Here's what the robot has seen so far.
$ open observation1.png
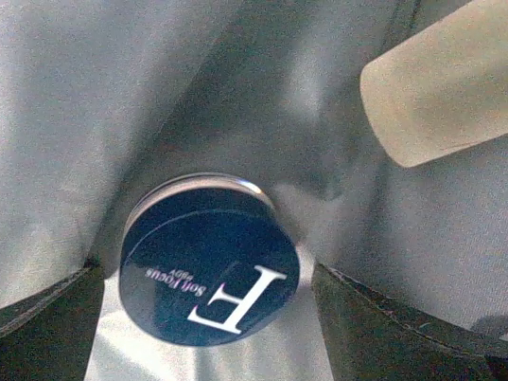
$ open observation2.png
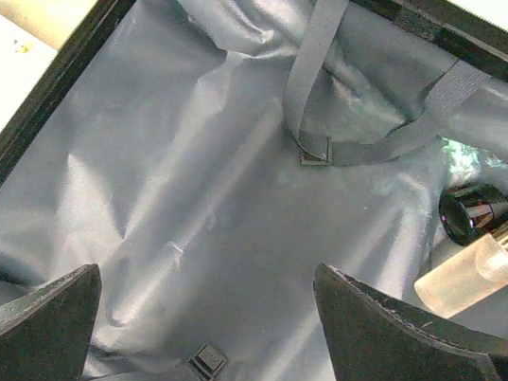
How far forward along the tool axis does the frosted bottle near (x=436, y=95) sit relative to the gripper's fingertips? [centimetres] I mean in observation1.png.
1.3cm

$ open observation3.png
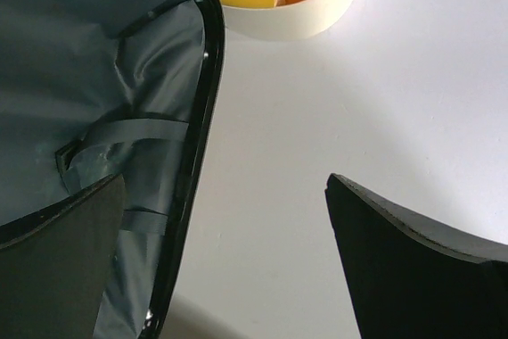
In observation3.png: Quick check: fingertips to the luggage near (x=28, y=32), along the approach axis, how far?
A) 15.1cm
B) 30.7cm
A

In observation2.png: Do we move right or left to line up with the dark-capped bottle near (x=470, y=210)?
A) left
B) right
B

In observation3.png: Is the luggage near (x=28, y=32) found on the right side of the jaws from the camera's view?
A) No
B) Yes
A

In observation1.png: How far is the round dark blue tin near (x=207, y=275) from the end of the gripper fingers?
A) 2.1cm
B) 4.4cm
A

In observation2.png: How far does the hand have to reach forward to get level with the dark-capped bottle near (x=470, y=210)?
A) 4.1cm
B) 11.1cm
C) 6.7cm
B

